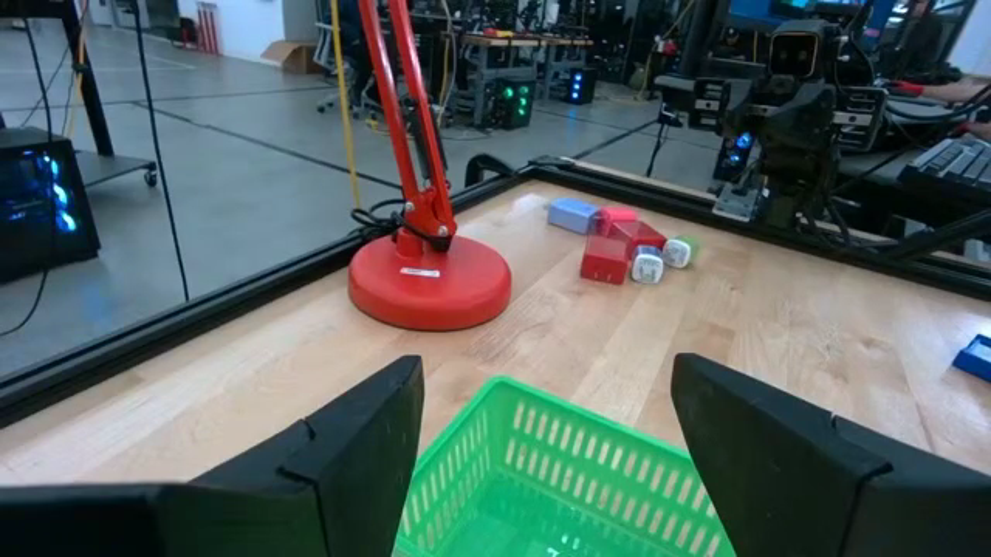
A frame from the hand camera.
the red block seen at 604,260 distance from lens = 50 centimeters
sideways offset of the red block seen at 604,260 from fingertips = 9 centimeters to the right
